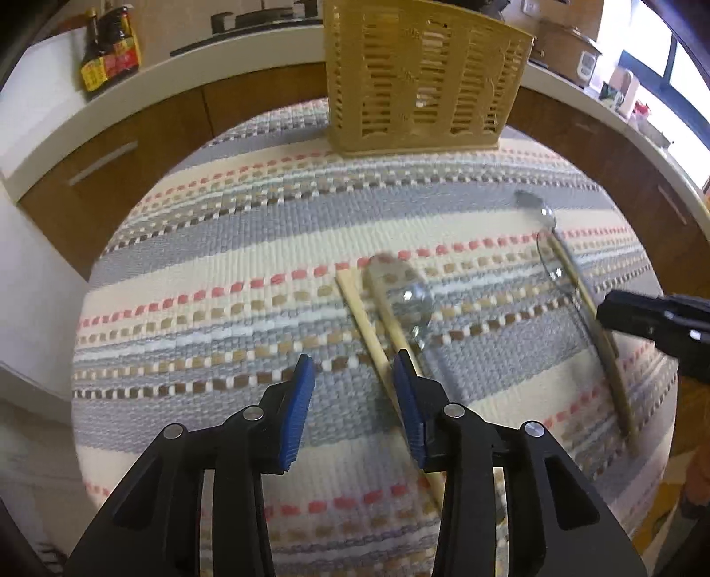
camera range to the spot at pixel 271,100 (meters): 0.27
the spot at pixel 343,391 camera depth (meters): 0.13
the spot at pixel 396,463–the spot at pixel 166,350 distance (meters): 0.14
